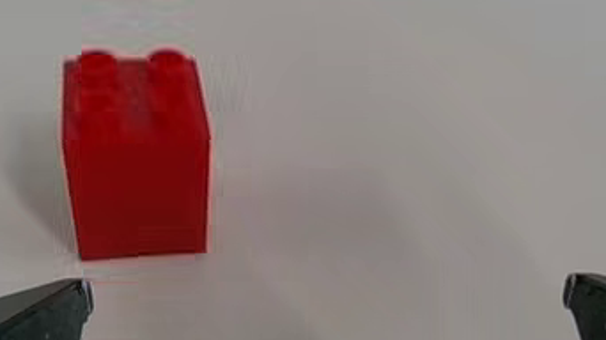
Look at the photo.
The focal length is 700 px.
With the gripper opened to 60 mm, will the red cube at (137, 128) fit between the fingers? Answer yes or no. yes
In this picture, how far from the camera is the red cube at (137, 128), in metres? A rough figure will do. 0.14 m
